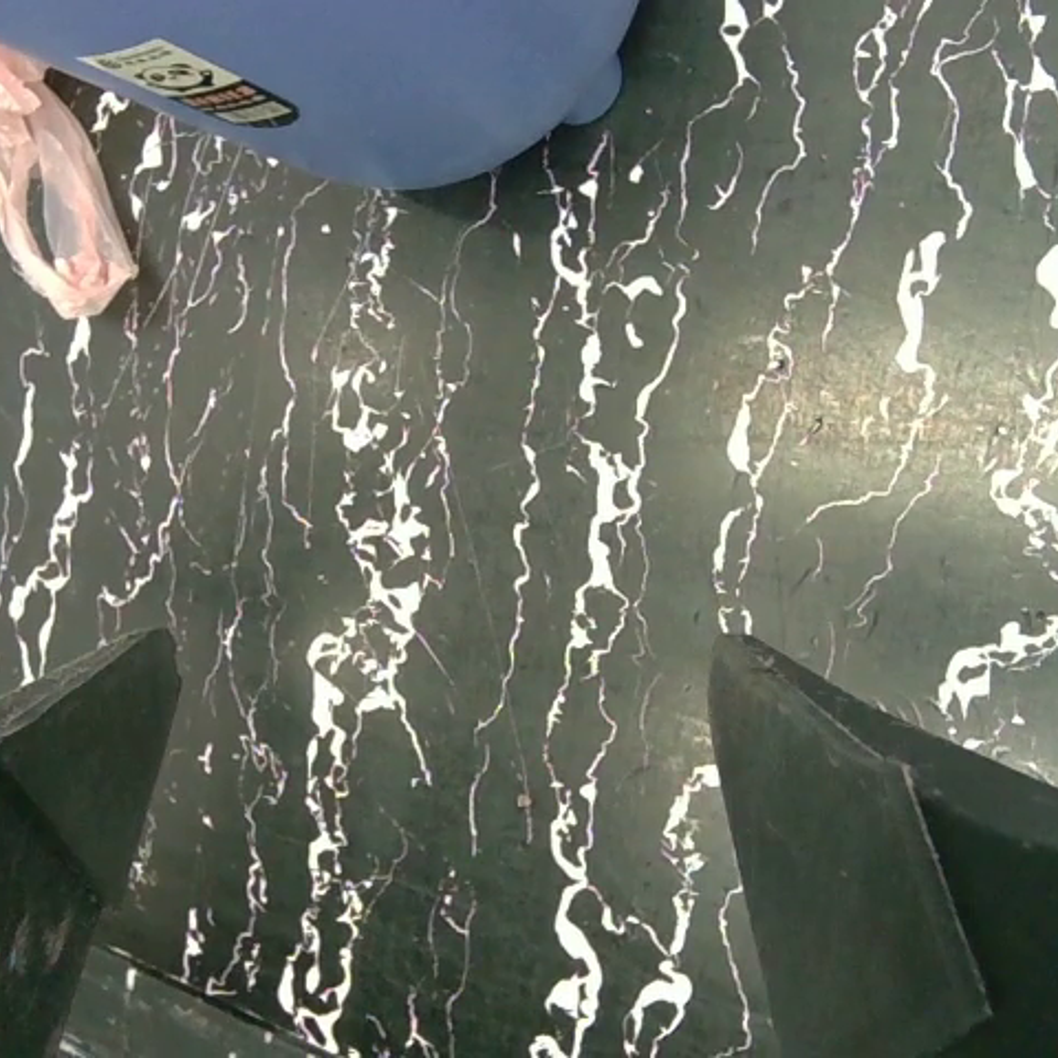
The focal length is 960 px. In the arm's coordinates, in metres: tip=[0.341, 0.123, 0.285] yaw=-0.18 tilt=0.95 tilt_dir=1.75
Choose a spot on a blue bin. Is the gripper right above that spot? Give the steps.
Blue bin: pixel (395, 93)
Where the gripper would land: (743, 574)
Offset right in the picture ≈ -0.080 m
Offset up in the picture ≈ 0.155 m
Picture right, in the arm's axes = (cos(yaw), sin(yaw)) = (cos(-0.18), sin(-0.18)) = (0.984, -0.179)
Picture up, in the arm's axes = (-sin(yaw), cos(yaw)) = (0.179, 0.984)
Move = offset right * picture right + offset up * picture up = -0.080 * (0.984, -0.179) + 0.155 * (0.179, 0.984) = (-0.051, 0.167) m
Target = tip + move = (0.341, 0.123) + (-0.051, 0.167) = (0.290, 0.290) m
Length of the move = sqrt((-0.051)^2 + 0.167^2) = 0.175 m
Lined up (within 0.02 m)? 0.175 >= 0.02, so no
